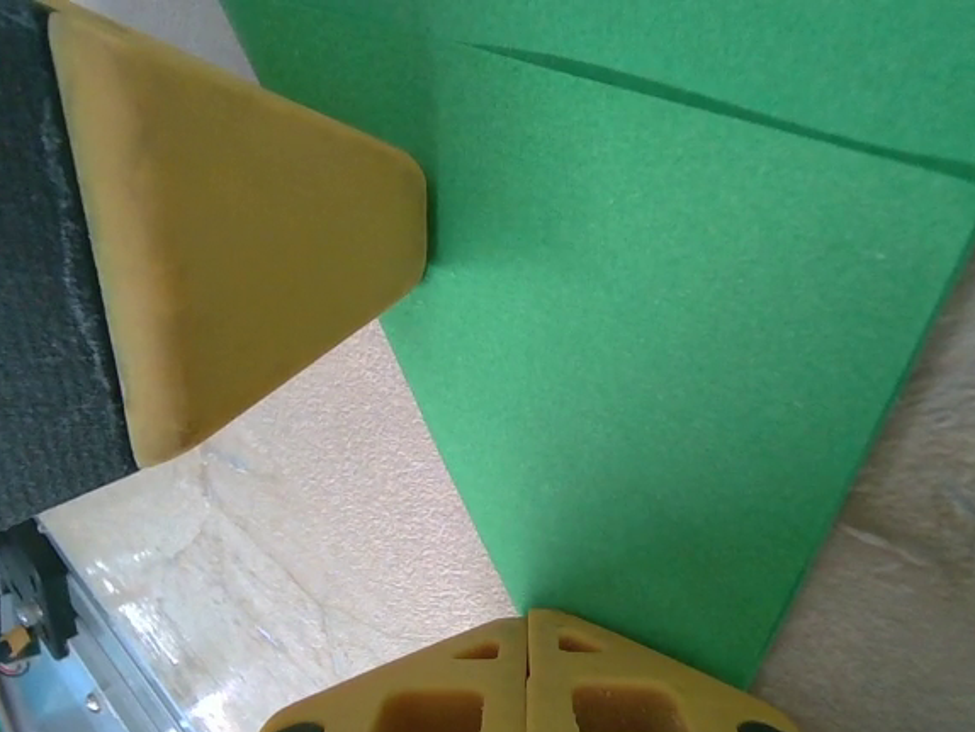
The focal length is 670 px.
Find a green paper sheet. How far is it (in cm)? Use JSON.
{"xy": [661, 330], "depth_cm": 6.6}
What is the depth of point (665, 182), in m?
0.061
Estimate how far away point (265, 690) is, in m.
0.174
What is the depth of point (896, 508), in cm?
5.8
